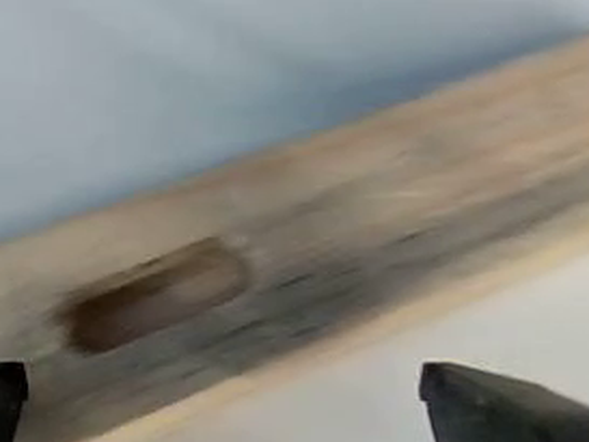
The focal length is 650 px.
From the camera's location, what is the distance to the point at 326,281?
4.54 inches

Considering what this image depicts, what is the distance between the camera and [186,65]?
0.510 feet

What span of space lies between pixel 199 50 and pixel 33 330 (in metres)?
0.080

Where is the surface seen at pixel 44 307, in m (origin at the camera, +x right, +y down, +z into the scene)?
(-0.042, 0.014, 0.107)

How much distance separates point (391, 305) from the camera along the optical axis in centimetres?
11.6

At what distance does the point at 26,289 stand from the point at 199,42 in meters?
0.076

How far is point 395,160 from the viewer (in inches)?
5.05

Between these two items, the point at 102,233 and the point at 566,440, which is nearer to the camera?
the point at 566,440

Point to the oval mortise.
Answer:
(152,309)

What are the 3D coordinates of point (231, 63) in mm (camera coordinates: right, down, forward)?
(-15, -35, 157)

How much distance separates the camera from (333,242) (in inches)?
4.69

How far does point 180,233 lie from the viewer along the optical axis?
0.115 metres

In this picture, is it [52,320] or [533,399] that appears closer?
[533,399]

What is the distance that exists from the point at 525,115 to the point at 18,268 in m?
0.100

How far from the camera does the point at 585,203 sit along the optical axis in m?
0.131

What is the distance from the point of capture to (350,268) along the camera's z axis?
0.385ft
